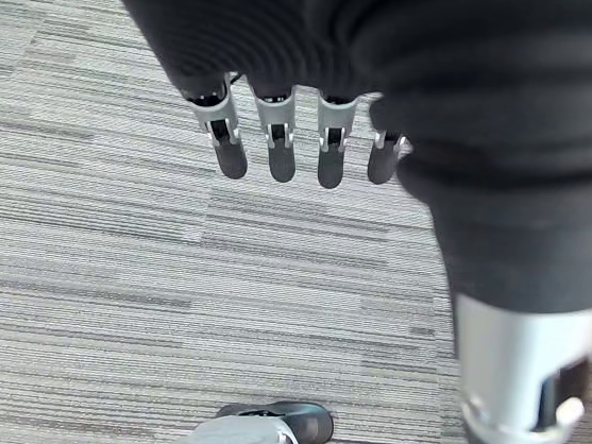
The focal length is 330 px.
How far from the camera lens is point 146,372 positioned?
455 millimetres

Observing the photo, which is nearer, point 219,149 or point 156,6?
point 156,6

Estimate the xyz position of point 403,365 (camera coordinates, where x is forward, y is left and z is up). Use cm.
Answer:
(50.5, -16.6, -22.5)

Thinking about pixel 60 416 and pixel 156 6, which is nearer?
pixel 156 6

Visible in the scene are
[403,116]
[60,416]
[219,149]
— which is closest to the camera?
[403,116]

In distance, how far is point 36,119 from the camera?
57.3 cm

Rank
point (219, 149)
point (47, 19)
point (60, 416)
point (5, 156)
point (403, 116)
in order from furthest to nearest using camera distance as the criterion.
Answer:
point (47, 19), point (5, 156), point (60, 416), point (219, 149), point (403, 116)

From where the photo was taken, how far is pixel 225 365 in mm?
470

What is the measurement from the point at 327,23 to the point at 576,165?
0.048 m

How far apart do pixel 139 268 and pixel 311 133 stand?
386 mm

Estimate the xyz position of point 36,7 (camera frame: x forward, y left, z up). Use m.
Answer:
(0.661, 0.494, 0.406)

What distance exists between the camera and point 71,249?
503mm

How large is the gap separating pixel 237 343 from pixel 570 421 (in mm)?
459

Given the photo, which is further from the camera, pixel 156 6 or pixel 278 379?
pixel 278 379

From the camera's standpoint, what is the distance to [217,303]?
19.56 inches

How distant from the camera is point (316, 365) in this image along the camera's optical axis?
488 millimetres

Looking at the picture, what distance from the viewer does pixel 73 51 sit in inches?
24.98

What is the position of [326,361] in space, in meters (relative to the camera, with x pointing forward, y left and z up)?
(0.491, -0.047, -0.214)

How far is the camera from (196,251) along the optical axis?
52.3 centimetres

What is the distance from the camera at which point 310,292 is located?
0.524 metres

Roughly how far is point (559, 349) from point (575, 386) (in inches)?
0.49

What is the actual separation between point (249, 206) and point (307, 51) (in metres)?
0.494

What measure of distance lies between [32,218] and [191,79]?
1.840 ft
